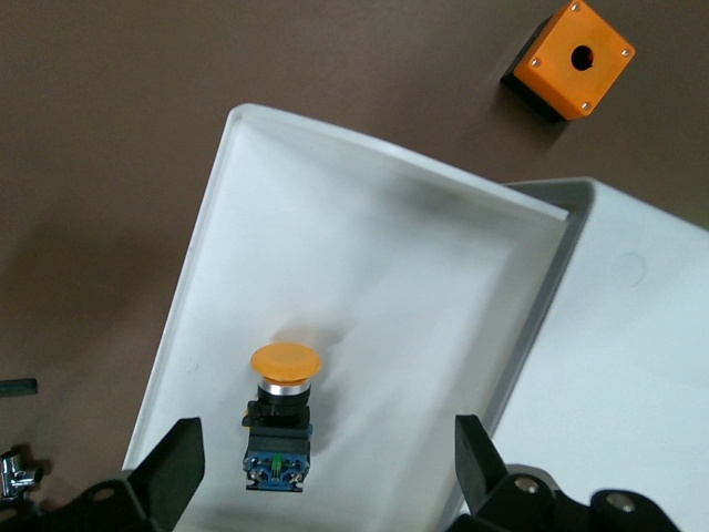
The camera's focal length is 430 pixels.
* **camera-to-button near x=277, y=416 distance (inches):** 9.0
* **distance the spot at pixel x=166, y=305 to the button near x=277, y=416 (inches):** 11.1
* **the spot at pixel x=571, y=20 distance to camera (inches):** 14.9
